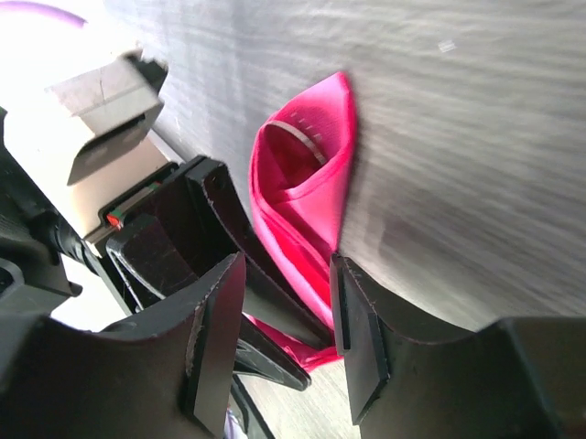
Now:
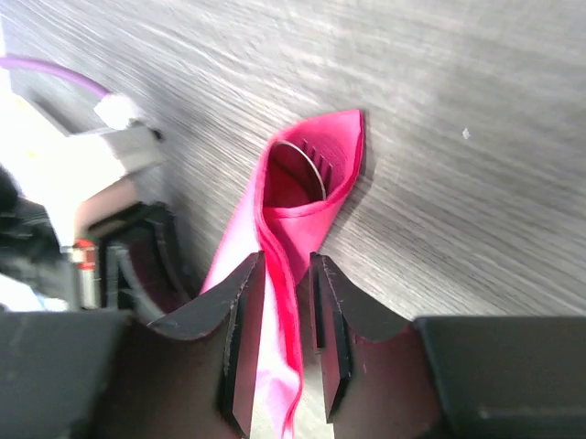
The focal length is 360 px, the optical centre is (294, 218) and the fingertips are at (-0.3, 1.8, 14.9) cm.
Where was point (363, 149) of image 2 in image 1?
[354, 105]
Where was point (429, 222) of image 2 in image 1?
[429, 168]
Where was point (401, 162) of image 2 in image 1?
[390, 101]
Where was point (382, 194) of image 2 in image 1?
[379, 144]
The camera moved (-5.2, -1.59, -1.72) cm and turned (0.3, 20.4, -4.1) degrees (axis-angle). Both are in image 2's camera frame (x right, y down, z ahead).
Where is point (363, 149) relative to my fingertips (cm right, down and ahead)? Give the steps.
In image 1: (354, 105)
Lens distortion: small
Without the rotation = (354, 105) rotated by (-0.3, -20.4, 4.1) degrees = (233, 107)
Disparity in x = 233 − 363 = -130 px
Pixels from centre = 233 − 294 = -61 px
Depth = (focal length × move right − pixels from centre × move ahead) ÷ disparity = (360 × (-5.2) − (-61) × (-1.72)) ÷ (-130) = (-1872 − 104.92) ÷ (-130) = -1976.92 ÷ (-130) = 15.2 cm
Right of the camera = (x − centre x) × depth ÷ focal length = (363 − 294) × 15.2 ÷ 360 = 2.9 cm
Down from the camera = (y − centre y) × depth ÷ focal length = (149 − 218) × 15.2 ÷ 360 = -2.9 cm
From the fingertips = (right, down, depth) − fingertips = (2.9, -2.9, 15.2) − (-0.3, 1.8, 14.9) = (3.2, -4.7, 0.3) cm
Is that point where the fingertips would close? no
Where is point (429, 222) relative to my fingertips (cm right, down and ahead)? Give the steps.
In image 1: (429, 168)
Lens distortion: small
Without the rotation = (429, 168) rotated by (-0.3, -20.4, 4.1) degrees = (298, 178)
Disparity in x = 298 − 429 = -131 px
Pixels from centre = 298 − 294 = 4 px
Depth = (focal length × move right − pixels from centre × move ahead) ÷ disparity = (360 × (-5.2) − 4 × (-1.72)) ÷ (-131) = (-1872 − (-6.88)) ÷ (-131) = -1865.12 ÷ (-131) = 14.2 cm
Right of the camera = (x − centre x) × depth ÷ focal length = (429 − 294) × 14.2 ÷ 360 = 5.3 cm
Down from the camera = (y − centre y) × depth ÷ focal length = (222 − 218) × 14.2 ÷ 360 = 0.2 cm
From the fingertips = (right, down, depth) − fingertips = (5.3, 0.2, 14.2) − (-0.3, 1.8, 14.9) = (5.6, -1.6, -0.7) cm
Is that point where the fingertips would close? no
